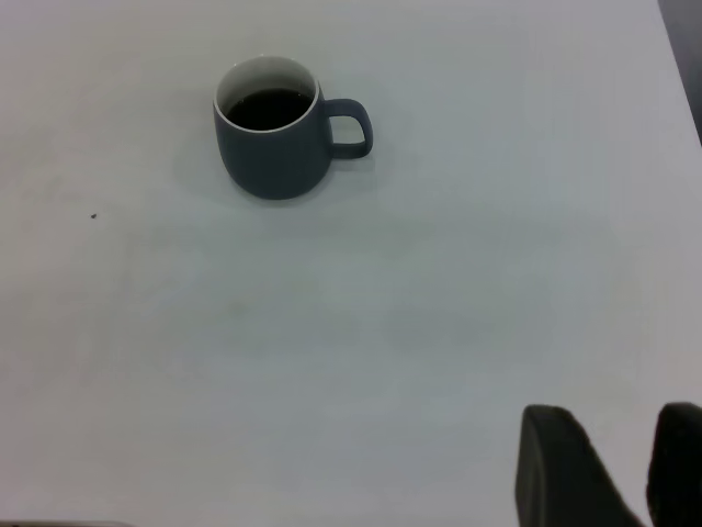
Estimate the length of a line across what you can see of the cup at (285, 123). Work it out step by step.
Real span ~ 11.4 cm
Edges: (247, 61), (321, 180)
Span in pixels = sqrt((321 - 247)**2 + (180 - 61)**2) = 140 px
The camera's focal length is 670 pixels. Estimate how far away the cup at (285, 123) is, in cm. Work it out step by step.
Depth = focal length * real span / span in pixels = 670 * 11.4 / 140 = 54.6 cm
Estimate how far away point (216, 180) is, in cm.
59.0
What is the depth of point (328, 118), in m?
0.551
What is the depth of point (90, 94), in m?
0.643
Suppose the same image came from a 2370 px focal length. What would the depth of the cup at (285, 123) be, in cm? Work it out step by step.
Depth = focal length * real span / span in pixels = 2370 * 11.4 / 140 = 193.0 cm
